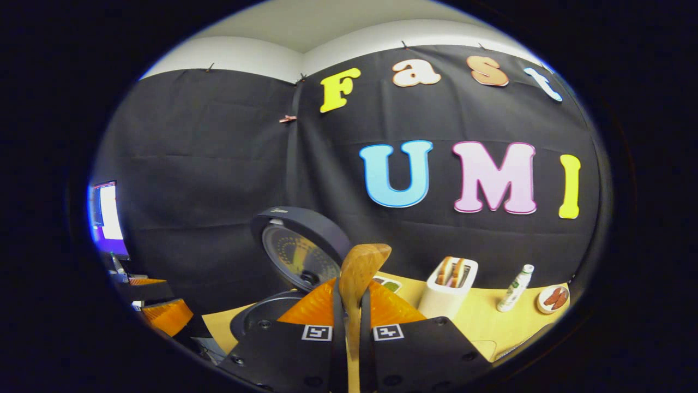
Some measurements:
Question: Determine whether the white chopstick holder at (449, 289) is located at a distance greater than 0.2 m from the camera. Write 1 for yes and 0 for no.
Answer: 1

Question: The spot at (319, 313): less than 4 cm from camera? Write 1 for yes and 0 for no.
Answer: 0

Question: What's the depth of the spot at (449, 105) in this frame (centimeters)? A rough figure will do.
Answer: Around 56 cm

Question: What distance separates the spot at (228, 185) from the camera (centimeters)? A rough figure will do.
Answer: Around 72 cm

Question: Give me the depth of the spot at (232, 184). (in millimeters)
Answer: Around 729 mm

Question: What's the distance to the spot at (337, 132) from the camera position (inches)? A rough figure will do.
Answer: Around 35 in

